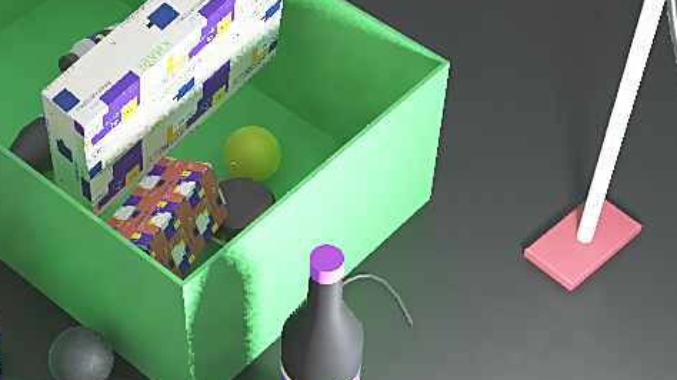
(1) From this vantage point, how far off is pixel x=280, y=29? Report lengths in metres.
Solution: 1.56 meters.
(2) Roughly how far is the bottle at pixel x=320, y=369 from pixel x=94, y=55 in the actual scene? Report lengths in metres.
Solution: 0.38 meters.
(3) I'd like the distance from the camera to pixel x=269, y=136. Report lengths in metres.
Solution: 1.54 meters.
(4) Depth comparison between pixel x=94, y=55 and pixel x=329, y=126: which is farther?
Solution: Pixel x=329, y=126.
(5) What's the spatial distance between pixel x=189, y=249 and pixel x=280, y=29? Report lengths in metres.
Solution: 0.31 meters.
(6) How far does the camera sit from the bottle at pixel x=320, y=369? Report lengths in metres.
Solution: 1.18 meters.
